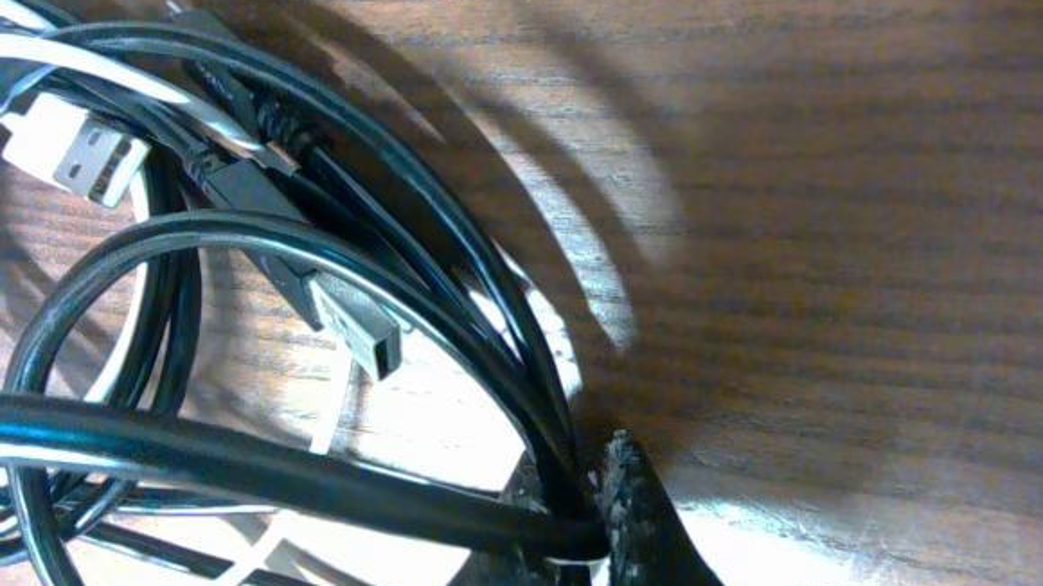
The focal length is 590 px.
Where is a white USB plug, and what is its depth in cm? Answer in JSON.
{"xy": [65, 148], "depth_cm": 10.0}
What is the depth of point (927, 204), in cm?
7.4
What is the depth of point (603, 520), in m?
0.08
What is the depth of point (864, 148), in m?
0.07
